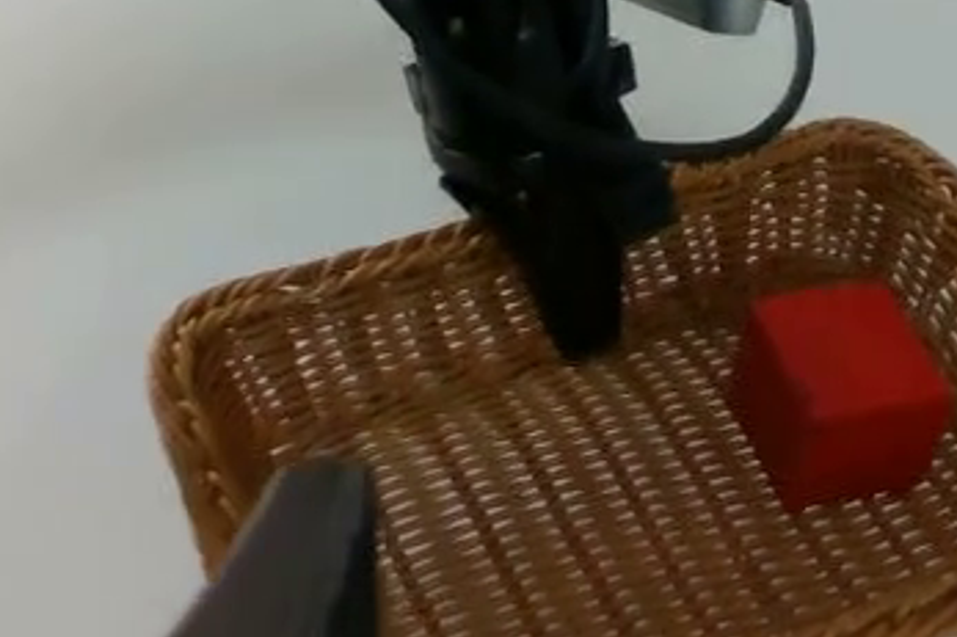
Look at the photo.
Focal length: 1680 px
Query: Would you mind estimating how wide the cube seen at (842,392) is (cm)? Format: JSON
Result: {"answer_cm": 7.5}
Query: What distance is there between the cube seen at (842,392) and the basket seen at (186,376) (cm)? Format: JSON
Result: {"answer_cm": 22.4}
